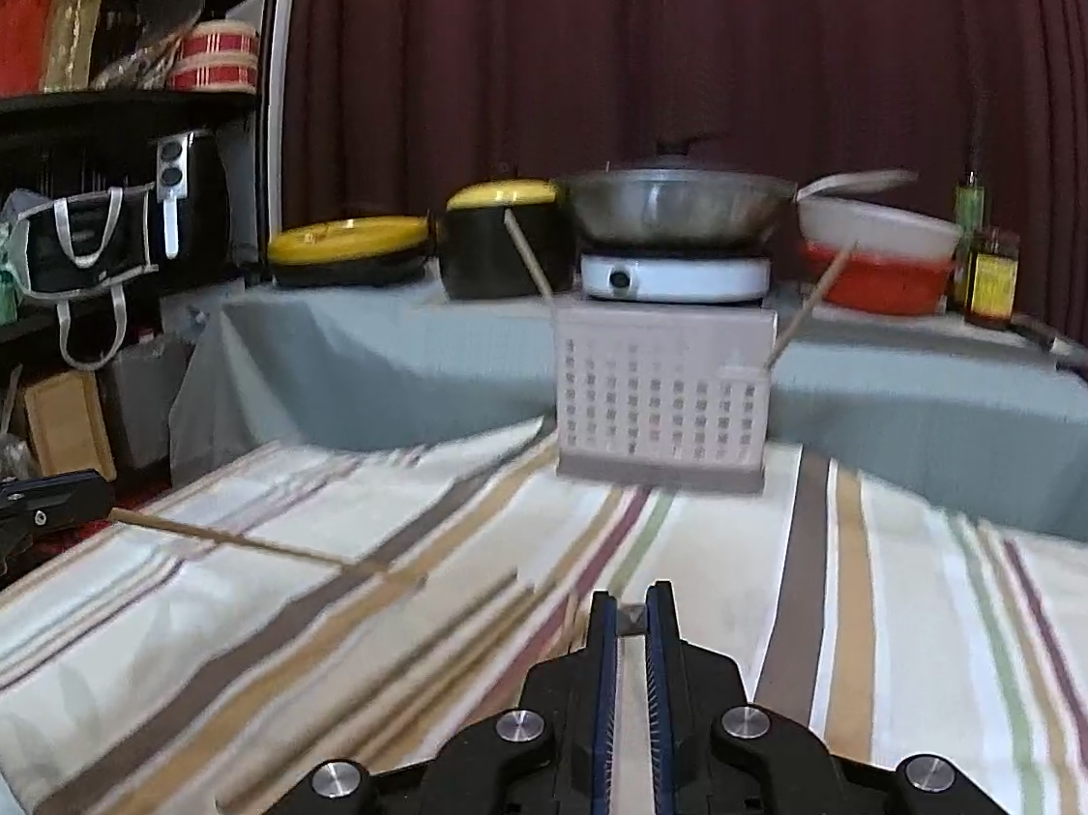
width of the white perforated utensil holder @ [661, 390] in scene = 18.1 cm
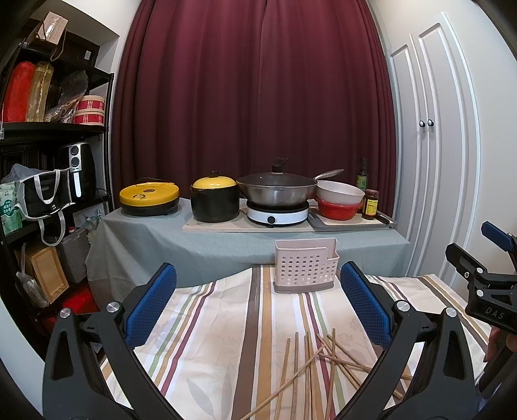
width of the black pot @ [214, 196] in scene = 20.3 cm
